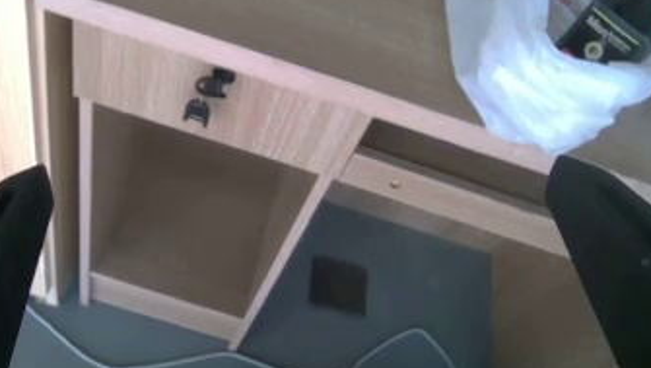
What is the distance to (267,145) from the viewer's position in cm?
67.5

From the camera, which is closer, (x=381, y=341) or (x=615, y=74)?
(x=615, y=74)

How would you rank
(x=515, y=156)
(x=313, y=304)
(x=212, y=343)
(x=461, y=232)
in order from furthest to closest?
(x=461, y=232) > (x=313, y=304) > (x=212, y=343) > (x=515, y=156)

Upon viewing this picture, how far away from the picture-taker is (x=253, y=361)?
112.8 centimetres

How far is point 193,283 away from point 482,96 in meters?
0.621

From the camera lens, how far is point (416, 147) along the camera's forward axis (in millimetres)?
689

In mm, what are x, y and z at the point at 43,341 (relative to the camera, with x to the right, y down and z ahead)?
(-481, 269, 1023)

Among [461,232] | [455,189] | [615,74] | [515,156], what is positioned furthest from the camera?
[461,232]

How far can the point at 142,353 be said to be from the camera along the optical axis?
42.04 inches

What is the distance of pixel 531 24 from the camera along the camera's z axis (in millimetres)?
549

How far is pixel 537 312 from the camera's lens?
47.00 inches

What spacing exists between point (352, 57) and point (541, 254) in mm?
801

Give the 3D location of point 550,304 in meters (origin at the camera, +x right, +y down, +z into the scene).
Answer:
(0.385, 0.212, 1.168)

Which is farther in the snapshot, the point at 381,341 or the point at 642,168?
the point at 381,341

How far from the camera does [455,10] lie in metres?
0.642

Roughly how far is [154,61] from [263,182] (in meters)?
0.626

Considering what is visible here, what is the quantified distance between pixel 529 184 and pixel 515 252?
665mm

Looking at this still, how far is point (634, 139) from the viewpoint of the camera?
668 millimetres

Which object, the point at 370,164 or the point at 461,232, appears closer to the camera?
the point at 370,164

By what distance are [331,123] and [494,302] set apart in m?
0.838

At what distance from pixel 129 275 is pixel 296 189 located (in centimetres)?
33.7

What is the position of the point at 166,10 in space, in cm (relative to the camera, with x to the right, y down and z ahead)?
(-14.3, -15.3, 55.9)

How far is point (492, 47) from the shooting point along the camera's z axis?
56.8 cm
